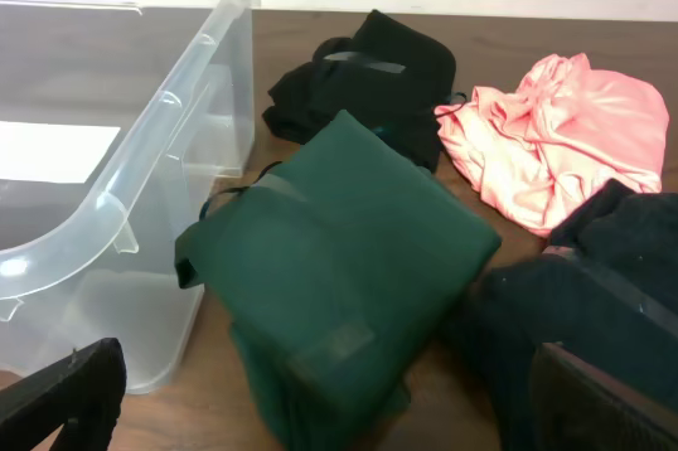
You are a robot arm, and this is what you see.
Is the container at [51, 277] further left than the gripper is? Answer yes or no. Yes.
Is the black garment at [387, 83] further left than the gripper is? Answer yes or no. No.
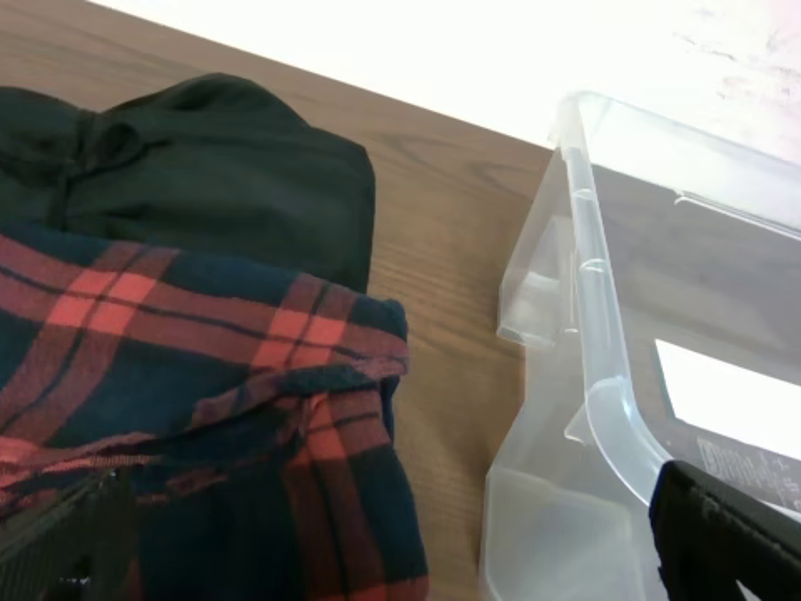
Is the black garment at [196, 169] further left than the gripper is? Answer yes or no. Yes.
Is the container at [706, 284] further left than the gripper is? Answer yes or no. No.
